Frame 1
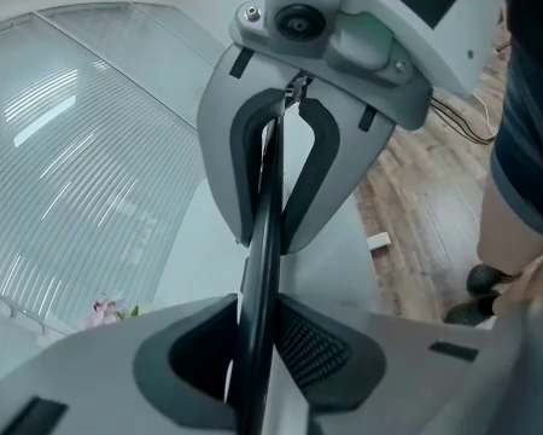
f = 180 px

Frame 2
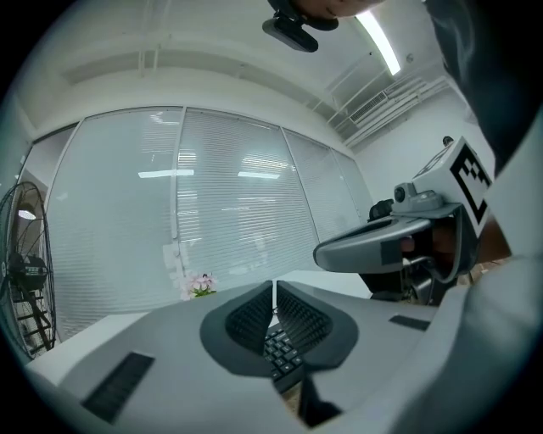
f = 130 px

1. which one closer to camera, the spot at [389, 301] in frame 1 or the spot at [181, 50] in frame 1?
The spot at [389, 301] in frame 1
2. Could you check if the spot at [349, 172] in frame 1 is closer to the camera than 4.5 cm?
Nope
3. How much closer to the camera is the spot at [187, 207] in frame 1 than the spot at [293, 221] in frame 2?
30.3 cm
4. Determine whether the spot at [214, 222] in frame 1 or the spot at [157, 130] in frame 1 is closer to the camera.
The spot at [214, 222] in frame 1
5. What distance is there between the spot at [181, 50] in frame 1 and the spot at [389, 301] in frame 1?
210.9 cm
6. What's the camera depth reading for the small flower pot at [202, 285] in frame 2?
39.7 cm
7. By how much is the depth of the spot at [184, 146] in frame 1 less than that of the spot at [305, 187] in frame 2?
42.0 cm
